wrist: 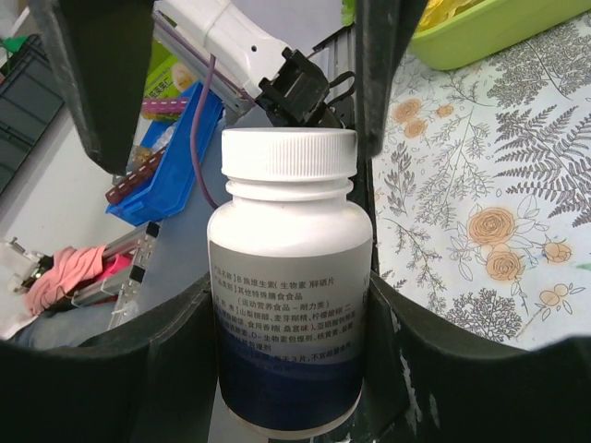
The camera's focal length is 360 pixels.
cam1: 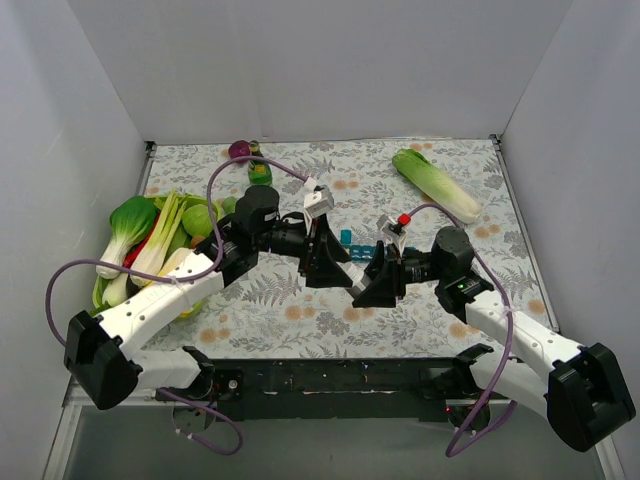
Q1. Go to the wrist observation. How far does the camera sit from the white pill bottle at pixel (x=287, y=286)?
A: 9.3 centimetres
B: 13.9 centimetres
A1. A

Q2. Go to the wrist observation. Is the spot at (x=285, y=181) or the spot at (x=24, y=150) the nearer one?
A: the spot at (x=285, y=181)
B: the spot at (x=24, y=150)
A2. A

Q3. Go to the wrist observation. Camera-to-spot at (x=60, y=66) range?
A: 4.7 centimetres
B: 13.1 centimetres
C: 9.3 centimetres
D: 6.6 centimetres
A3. C

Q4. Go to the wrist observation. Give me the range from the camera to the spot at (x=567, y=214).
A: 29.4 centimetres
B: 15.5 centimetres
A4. A

